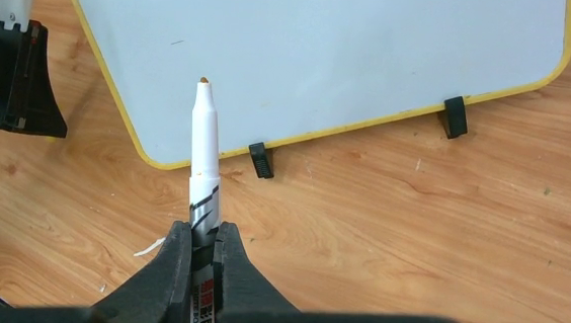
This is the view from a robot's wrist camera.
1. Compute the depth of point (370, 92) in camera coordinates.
around 35.6 cm
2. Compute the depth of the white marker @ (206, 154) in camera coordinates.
around 13.1 cm
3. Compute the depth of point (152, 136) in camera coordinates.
around 37.6 cm
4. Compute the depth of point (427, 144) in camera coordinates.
around 38.3 cm
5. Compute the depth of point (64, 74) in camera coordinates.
around 49.8 cm
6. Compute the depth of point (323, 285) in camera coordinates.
around 34.6 cm
